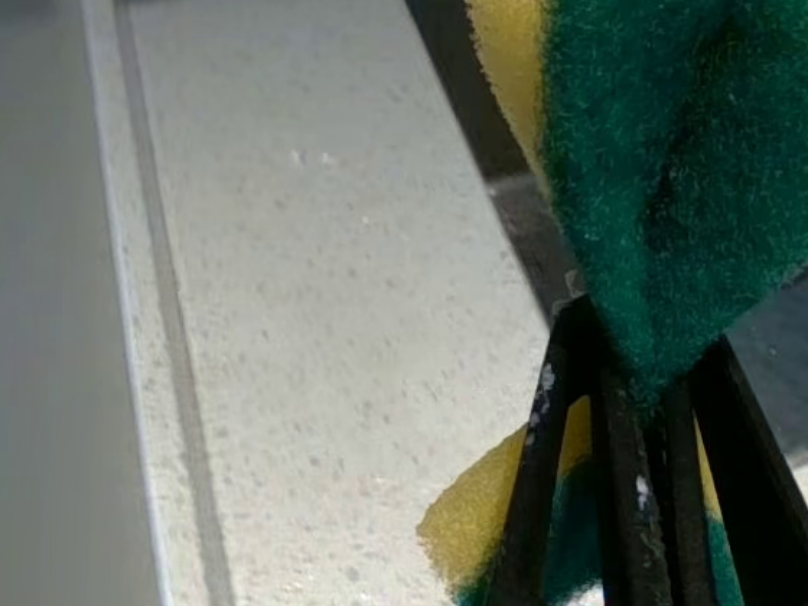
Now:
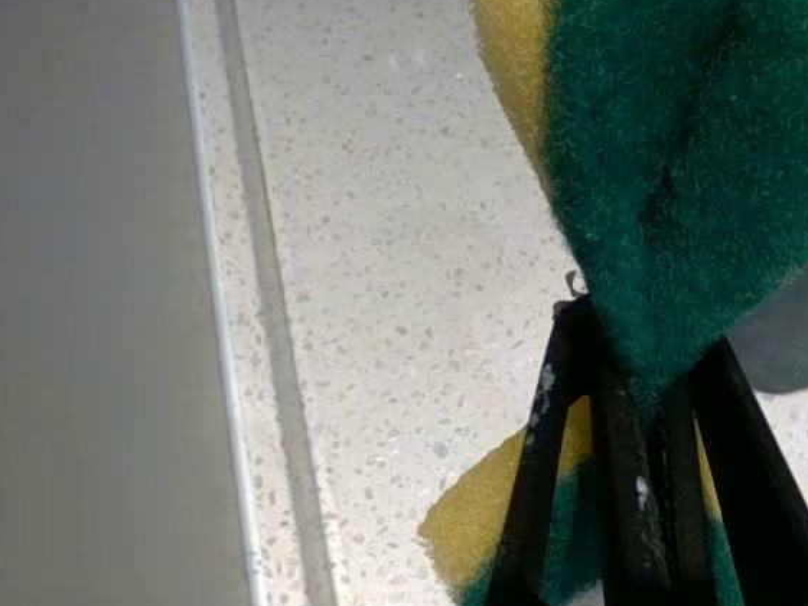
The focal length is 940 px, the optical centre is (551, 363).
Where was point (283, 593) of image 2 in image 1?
out of view
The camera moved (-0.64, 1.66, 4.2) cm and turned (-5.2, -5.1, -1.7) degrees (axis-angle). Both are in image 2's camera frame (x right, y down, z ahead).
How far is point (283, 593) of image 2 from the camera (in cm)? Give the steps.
In image 1: out of view, so can't triangulate
Depth by eye ≈ 30.7 cm
